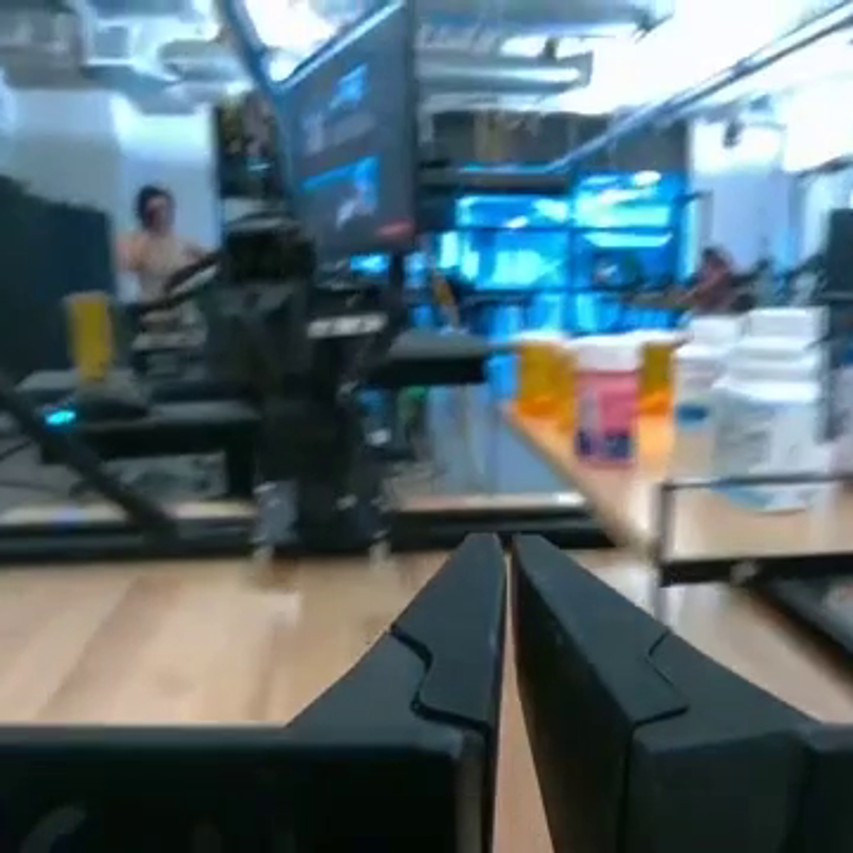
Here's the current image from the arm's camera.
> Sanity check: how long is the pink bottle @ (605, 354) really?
About 7.8 centimeters
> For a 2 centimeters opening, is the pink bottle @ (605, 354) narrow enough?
No
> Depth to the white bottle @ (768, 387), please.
About 37.5 centimeters
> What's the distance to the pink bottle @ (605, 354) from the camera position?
About 47.5 centimeters
